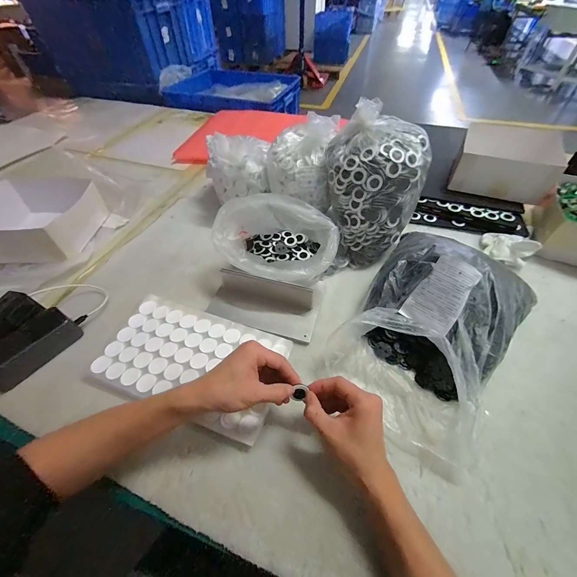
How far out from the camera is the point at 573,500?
1.096ft

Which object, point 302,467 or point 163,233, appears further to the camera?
point 163,233

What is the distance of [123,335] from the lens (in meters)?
0.454

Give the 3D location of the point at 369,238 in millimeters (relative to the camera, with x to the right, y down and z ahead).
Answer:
(159, -99, 533)

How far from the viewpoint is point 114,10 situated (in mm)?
1048

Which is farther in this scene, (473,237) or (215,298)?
(473,237)

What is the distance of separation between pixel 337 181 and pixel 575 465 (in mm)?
540

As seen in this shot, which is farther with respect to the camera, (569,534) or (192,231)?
(192,231)

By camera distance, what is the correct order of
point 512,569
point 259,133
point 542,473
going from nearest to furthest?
1. point 512,569
2. point 542,473
3. point 259,133

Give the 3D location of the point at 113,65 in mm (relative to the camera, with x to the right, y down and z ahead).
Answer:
(-747, -950, 1148)

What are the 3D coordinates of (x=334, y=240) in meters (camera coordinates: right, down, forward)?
(0.075, -0.079, 0.442)

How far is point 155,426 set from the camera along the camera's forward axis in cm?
30.5

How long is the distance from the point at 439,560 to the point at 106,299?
1.952 feet

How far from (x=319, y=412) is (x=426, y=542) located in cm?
15.1

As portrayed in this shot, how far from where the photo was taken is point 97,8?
1069mm

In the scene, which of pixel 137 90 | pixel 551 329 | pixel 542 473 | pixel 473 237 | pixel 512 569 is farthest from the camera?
pixel 137 90

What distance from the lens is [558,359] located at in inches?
17.32

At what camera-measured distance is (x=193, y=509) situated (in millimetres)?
329

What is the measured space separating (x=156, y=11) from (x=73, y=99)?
0.508 metres

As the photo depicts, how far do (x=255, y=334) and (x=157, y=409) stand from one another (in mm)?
193

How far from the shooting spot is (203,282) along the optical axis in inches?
21.77

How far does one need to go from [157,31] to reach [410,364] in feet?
5.129

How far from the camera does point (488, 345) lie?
0.379 meters
